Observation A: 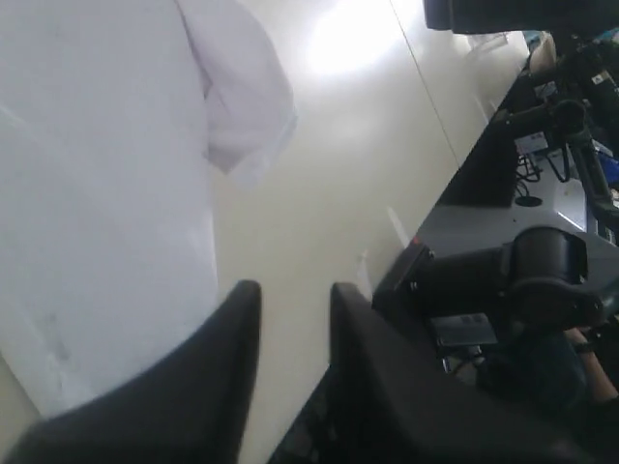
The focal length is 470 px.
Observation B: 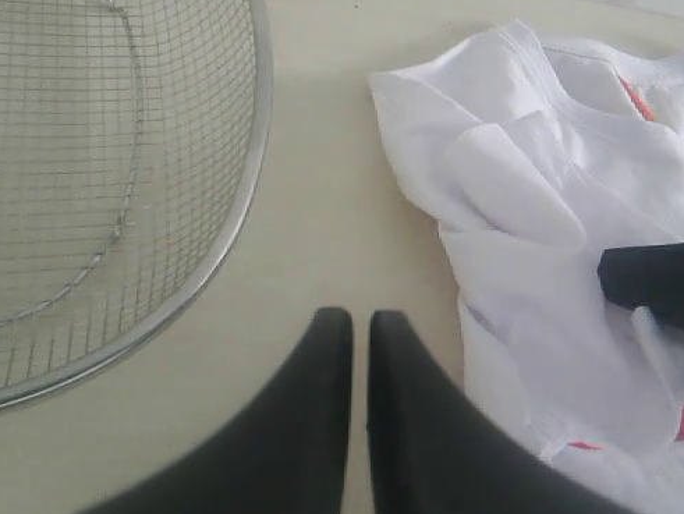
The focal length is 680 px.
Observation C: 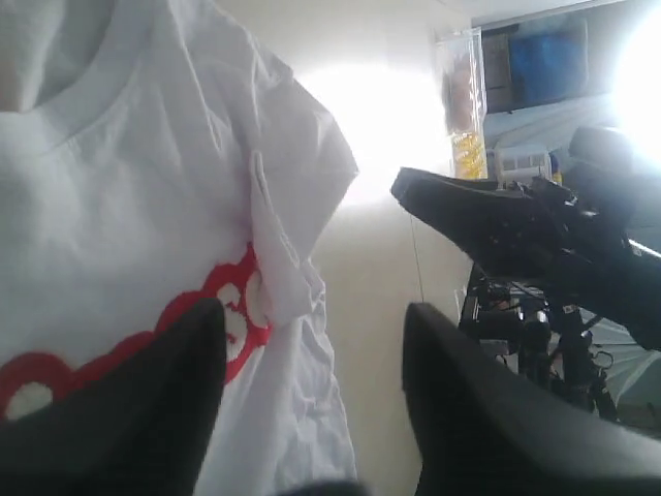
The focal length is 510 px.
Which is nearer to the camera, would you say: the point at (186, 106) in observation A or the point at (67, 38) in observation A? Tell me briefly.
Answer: That's the point at (67, 38) in observation A.
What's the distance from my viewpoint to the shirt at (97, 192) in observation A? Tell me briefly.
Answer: Roughly 0.279 meters.
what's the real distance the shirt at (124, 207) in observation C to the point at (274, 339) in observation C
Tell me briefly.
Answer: That's roughly 0.154 meters.
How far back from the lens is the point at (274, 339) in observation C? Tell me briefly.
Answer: Maybe 0.348 meters.
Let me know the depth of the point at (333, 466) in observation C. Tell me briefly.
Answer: I'd estimate 0.432 meters.
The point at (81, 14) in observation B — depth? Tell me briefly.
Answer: The camera is 0.342 meters from the point at (81, 14) in observation B.
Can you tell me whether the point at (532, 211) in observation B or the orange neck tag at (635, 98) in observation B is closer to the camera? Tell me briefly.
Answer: The point at (532, 211) in observation B is in front.
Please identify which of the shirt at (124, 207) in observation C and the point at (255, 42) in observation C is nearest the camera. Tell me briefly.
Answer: Going with the shirt at (124, 207) in observation C.
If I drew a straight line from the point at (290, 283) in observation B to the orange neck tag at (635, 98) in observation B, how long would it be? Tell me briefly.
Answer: Just about 0.260 meters.
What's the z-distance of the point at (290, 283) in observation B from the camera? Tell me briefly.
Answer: Its depth is about 0.301 meters.
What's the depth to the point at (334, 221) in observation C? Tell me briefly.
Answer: Approximately 0.493 meters.
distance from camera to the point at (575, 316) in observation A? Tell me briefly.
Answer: I'd estimate 0.422 meters.
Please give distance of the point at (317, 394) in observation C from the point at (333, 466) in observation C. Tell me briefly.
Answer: It's about 0.071 meters.
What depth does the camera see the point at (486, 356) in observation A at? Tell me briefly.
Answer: Close to 0.526 meters.
